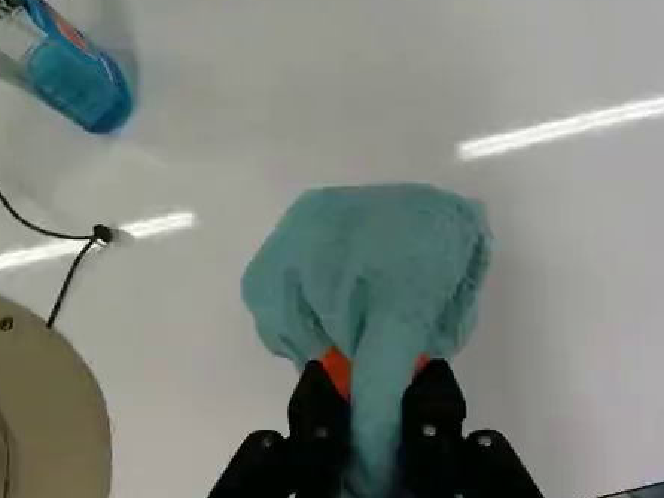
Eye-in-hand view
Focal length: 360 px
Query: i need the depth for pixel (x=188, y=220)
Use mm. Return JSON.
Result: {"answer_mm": 353}
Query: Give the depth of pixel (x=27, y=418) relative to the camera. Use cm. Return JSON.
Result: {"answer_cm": 32.6}
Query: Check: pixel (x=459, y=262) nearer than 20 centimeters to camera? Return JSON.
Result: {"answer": true}
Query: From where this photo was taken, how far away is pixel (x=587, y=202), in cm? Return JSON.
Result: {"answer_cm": 29.2}
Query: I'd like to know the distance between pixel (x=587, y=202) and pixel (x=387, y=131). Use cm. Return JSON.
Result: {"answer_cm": 18.7}
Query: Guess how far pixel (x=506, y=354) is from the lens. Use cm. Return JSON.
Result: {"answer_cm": 27.9}
